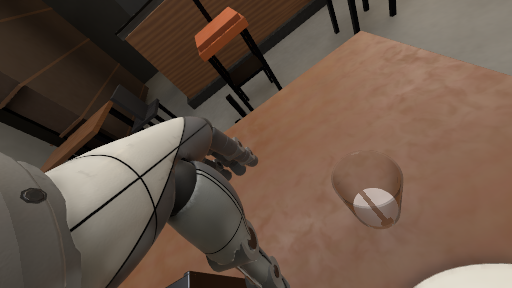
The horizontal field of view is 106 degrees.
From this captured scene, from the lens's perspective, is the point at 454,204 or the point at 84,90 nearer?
the point at 454,204

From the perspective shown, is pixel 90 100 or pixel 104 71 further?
pixel 104 71

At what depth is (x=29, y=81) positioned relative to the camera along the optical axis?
2.10 meters

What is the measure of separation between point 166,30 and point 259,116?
2187 millimetres

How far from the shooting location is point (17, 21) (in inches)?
95.65

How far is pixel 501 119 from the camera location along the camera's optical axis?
26.7cm

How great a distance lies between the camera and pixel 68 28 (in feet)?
10.43

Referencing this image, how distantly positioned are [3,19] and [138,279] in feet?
12.13

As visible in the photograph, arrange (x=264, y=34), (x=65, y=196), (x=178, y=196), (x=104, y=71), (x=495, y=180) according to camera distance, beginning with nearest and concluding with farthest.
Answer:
1. (x=65, y=196)
2. (x=178, y=196)
3. (x=495, y=180)
4. (x=264, y=34)
5. (x=104, y=71)

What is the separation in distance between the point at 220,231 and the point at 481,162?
13.88 inches

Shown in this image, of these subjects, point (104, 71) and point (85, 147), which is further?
point (104, 71)

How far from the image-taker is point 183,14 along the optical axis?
82.00 inches

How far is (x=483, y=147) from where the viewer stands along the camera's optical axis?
0.26 m

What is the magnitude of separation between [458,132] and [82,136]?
271.3 centimetres

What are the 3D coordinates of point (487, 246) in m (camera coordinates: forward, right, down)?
(0.214, 0.255, 0.113)

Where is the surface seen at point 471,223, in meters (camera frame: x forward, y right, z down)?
(0.230, 0.254, 0.094)

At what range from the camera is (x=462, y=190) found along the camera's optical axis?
24.9cm

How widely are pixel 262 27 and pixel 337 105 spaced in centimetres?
236.5

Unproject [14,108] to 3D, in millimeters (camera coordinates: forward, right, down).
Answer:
(2144, -2661, -391)

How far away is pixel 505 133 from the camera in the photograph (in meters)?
0.26

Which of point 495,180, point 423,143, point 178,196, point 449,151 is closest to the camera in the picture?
point 178,196

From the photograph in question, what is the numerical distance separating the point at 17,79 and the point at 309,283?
3.19 meters

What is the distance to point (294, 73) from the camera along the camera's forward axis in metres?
1.93
